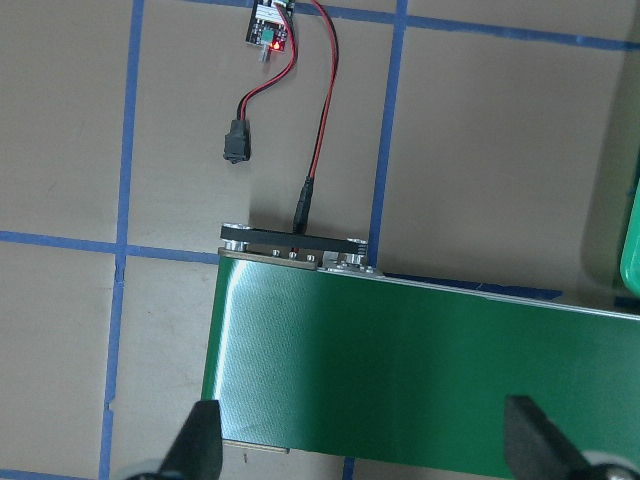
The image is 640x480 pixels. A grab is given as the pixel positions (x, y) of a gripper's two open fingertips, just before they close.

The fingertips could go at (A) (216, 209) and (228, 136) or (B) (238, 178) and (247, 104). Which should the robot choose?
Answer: B

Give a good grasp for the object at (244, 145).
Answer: [[216, 140], [260, 141]]

